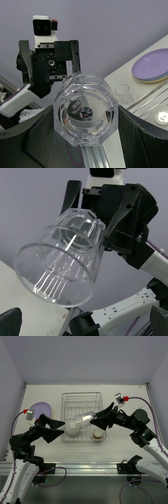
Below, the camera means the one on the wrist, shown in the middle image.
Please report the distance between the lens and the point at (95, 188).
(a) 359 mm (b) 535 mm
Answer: (a)
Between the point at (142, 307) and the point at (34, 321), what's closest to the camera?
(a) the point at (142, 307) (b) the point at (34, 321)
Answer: (a)
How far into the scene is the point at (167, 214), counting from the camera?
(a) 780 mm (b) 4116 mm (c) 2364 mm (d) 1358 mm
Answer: (a)
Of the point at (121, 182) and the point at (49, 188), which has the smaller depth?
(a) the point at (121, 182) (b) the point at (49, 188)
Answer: (a)
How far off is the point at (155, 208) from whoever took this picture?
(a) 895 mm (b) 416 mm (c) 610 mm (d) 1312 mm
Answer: (b)
